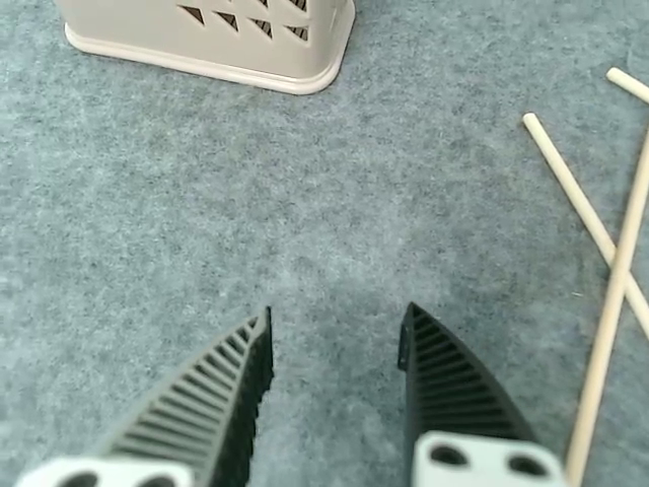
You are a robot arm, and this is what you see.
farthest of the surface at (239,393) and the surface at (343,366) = surface at (343,366)
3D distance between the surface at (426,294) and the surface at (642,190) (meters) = 0.107
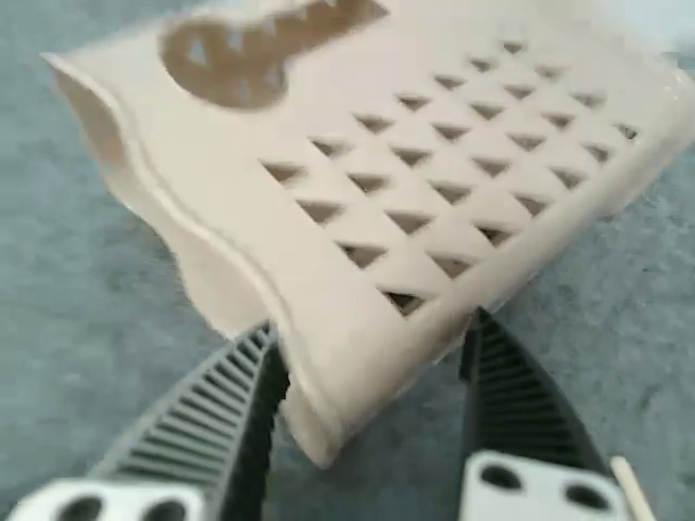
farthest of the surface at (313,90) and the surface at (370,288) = surface at (313,90)
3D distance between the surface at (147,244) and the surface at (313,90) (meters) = 0.100
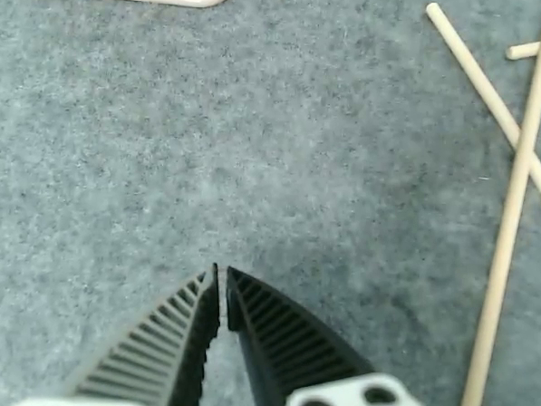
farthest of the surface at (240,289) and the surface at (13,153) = surface at (13,153)
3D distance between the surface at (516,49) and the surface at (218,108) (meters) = 0.139
